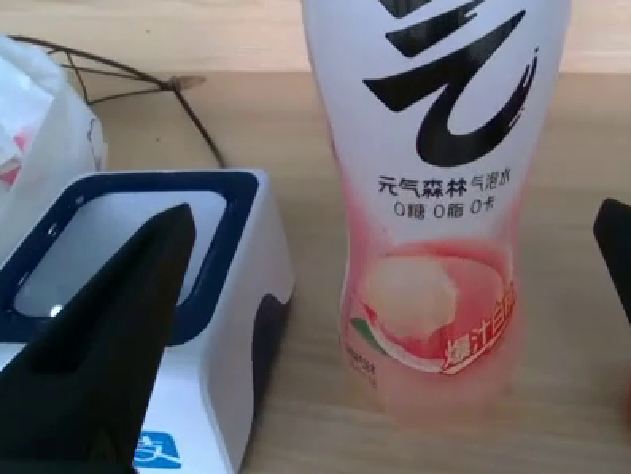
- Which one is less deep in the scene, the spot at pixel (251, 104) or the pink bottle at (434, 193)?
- The pink bottle at (434, 193) is closest.
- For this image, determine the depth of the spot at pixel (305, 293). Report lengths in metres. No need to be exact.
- 0.25 m.
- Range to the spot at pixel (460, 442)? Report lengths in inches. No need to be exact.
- I'd estimate 7 in.
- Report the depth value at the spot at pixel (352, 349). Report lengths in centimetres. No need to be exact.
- The spot at pixel (352, 349) sits about 17 cm away.
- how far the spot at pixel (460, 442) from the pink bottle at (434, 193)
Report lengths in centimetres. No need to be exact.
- Straight line: 11 cm.
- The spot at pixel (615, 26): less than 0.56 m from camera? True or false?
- True
